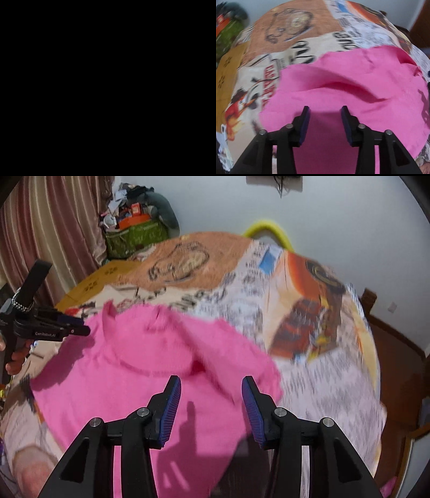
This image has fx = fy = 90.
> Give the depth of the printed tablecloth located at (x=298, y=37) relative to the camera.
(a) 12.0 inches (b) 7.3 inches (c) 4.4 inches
a
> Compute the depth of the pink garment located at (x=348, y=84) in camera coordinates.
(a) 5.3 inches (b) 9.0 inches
a
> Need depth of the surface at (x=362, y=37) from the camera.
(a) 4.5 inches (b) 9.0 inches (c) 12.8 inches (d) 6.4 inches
b
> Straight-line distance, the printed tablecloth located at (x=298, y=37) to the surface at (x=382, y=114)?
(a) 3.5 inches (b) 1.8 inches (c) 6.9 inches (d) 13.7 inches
d
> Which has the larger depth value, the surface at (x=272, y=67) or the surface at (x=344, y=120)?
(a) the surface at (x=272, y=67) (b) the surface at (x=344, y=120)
a
